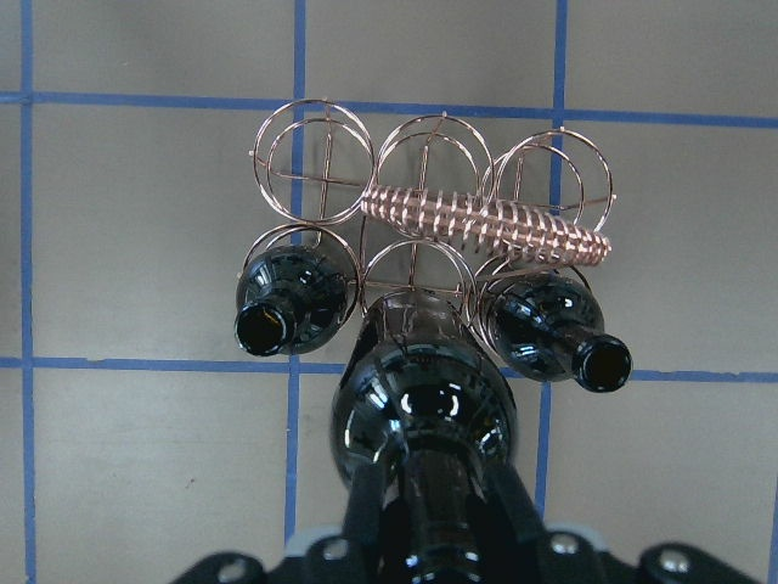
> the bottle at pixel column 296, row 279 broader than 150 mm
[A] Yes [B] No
[B] No
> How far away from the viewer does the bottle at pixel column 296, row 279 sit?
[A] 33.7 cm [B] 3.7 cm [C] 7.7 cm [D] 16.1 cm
[A] 33.7 cm
